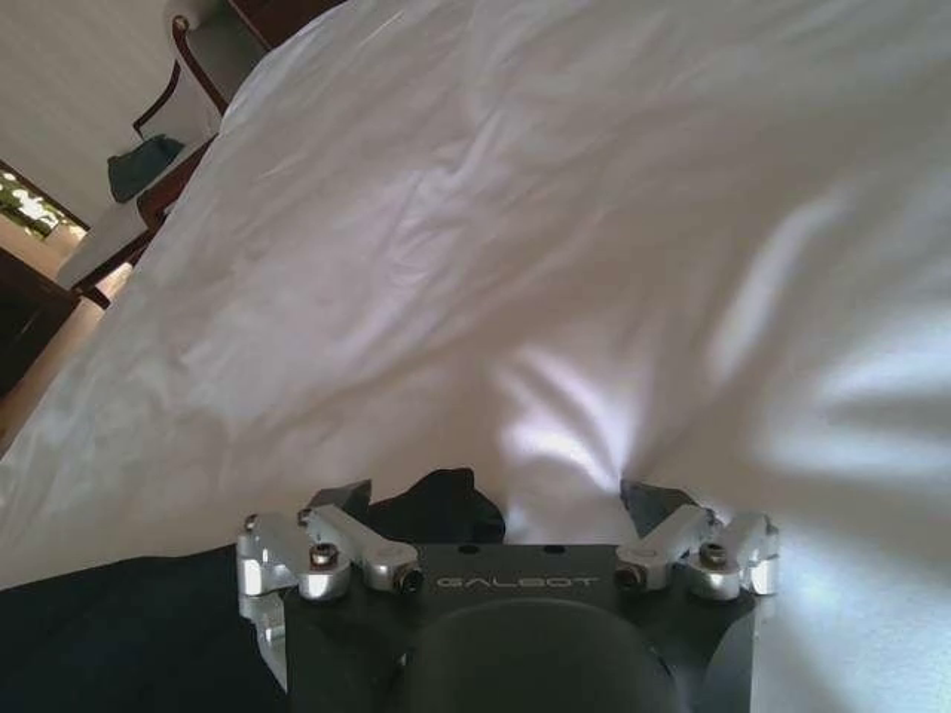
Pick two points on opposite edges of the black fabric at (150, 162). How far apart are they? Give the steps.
Real size: about 47.9 cm
Opposite edges: (110, 183), (183, 146)
Size in the image = sqrt((183 - 110)^2 + (183 - 146)^2) = 82 px
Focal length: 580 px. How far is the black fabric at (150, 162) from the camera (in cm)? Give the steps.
Depth = focal length * real size / size in the image = 580 * 47.9 / 82 = 338.8 cm
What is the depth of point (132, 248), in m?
3.217
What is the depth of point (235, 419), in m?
0.407
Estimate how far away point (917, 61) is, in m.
0.237
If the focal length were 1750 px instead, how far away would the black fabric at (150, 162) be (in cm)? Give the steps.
Depth = focal length * real size / size in the image = 1750 * 47.9 / 82 = 1022.3 cm
